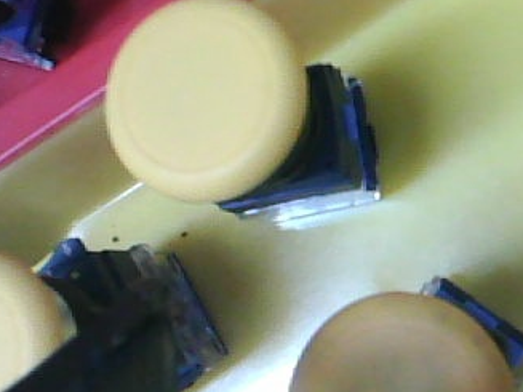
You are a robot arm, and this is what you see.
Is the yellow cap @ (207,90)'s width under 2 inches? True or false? true
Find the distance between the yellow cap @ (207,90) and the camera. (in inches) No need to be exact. 6 inches
